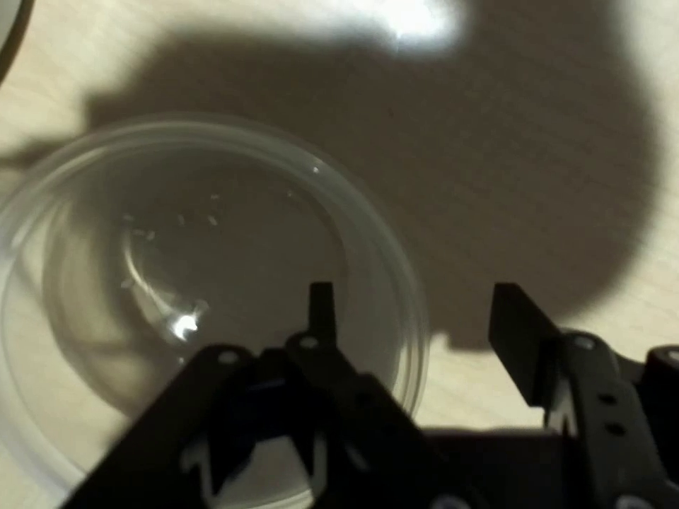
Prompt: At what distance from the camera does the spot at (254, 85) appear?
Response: 20.0 cm.

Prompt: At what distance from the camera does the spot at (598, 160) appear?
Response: 21.4 cm.

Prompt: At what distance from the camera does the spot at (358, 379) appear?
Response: 10.2 cm.

